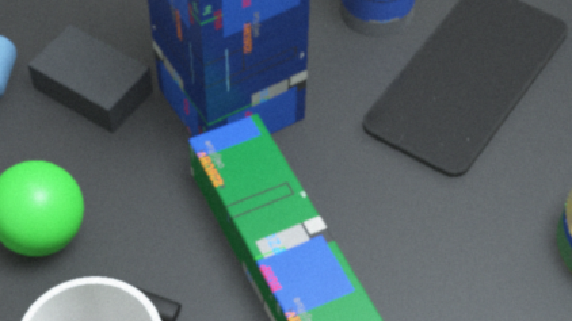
Prompt: Depth-wise, the point at x=301, y=240 or the point at x=309, y=92: which comes first? Answer in a sentence.
Response: When the point at x=301, y=240 and the point at x=309, y=92 are compared by distance to the camera, the closer is the point at x=301, y=240.

Prompt: How far are the point at x=83, y=56 and the block at x=91, y=77 from each other? Answer in a sentence.
Response: In the real scene, the point at x=83, y=56 and the block at x=91, y=77 are separated by 0.021 meters, point to point.

Prompt: Is the block at x=91, y=77 more than 0.3 meters from where the picture was taken? Reply YES or NO.
Response: YES

Prompt: From the point at x=274, y=83, how far is the point at x=309, y=92? Answer in a sentence.
Response: The point at x=309, y=92 lies at a distance from the point at x=274, y=83 of about 0.067 meters.

Prompt: Find the distance between the point at x=262, y=129 and the point at x=301, y=240. Answer in a sentence.
Response: In the real scene, the point at x=262, y=129 and the point at x=301, y=240 are separated by 0.086 meters, point to point.

Prompt: Estimate the camera's range to the point at x=83, y=56. Answer in a sentence.
Response: Relative to the camera, the point at x=83, y=56 sits at a depth of 0.763 meters.

Prompt: What is the depth value of the point at x=274, y=83? Answer in a sentence.
Response: The estimated depth of the point at x=274, y=83 from the camera is 0.717 meters.

Prompt: Estimate depth: the point at x=392, y=18. Answer in a sentence.
Response: The point at x=392, y=18 sits 0.797 meters from the camera.

